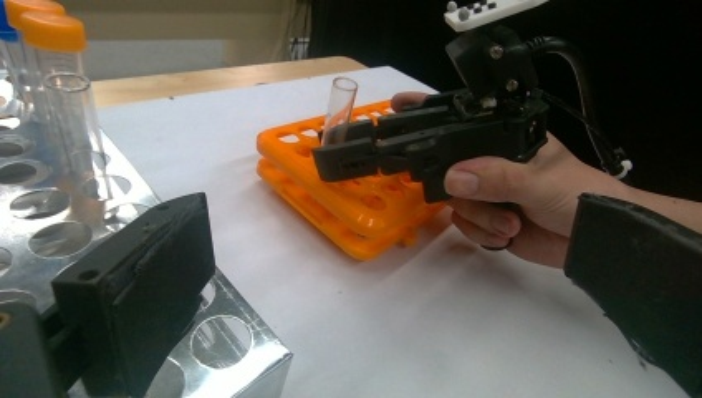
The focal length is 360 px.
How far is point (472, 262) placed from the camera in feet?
0.950

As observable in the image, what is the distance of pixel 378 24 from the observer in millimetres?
1370

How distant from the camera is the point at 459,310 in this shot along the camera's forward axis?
0.247m

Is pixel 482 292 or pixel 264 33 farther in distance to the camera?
pixel 264 33

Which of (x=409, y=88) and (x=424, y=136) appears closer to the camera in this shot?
(x=424, y=136)

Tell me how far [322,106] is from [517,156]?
0.962 ft

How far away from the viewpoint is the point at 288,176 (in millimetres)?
260

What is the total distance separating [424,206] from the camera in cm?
26.0

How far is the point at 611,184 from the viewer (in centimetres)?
21.1

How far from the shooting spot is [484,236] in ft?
0.808

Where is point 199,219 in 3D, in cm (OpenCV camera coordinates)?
(-3.4, 0.5, 8.1)

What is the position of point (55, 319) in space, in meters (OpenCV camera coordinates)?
(-0.047, 0.019, 0.056)

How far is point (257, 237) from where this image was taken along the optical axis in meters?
0.256

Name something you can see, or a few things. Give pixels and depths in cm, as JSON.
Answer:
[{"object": "tube", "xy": [340, 103], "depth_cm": 21.8}, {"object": "silver rack", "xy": [230, 349], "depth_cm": 11.7}]

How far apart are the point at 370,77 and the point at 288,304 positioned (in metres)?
0.444

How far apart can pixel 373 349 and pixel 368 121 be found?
0.143m

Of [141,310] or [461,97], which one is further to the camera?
[461,97]

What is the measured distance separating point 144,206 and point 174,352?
72mm
